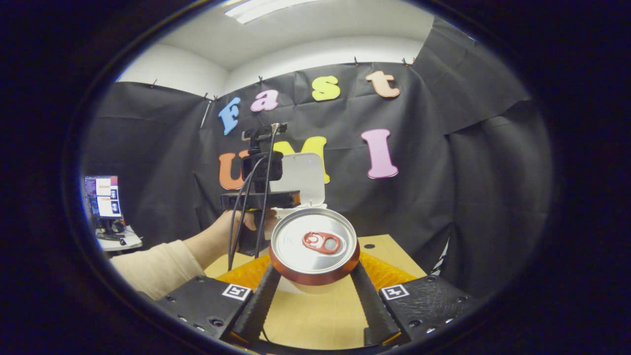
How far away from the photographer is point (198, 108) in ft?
3.19

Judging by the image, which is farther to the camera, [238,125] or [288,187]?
[238,125]

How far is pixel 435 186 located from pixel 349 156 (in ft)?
1.76

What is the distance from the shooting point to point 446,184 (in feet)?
2.22

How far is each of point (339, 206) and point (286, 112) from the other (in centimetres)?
77.1

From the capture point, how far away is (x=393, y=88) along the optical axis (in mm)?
748

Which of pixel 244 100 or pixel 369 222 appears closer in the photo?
pixel 369 222

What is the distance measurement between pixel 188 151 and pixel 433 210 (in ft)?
5.87

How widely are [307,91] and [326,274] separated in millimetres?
1155

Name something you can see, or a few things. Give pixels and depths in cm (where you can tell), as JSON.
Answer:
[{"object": "table", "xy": [315, 316]}, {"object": "can", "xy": [314, 245], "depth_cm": 10.0}]

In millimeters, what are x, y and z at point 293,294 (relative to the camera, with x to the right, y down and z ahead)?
(-75, 392, 369)

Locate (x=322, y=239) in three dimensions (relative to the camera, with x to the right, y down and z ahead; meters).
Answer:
(0.004, 0.045, 0.103)

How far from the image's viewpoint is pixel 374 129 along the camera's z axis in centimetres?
80.0

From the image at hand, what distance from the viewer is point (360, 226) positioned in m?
0.84

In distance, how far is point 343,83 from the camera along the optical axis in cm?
86.1

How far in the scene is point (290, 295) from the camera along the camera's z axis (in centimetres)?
35.9

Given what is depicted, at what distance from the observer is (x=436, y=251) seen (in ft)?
2.26

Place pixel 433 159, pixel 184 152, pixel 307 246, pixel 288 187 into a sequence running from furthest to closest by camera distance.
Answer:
pixel 184 152 > pixel 433 159 > pixel 288 187 > pixel 307 246
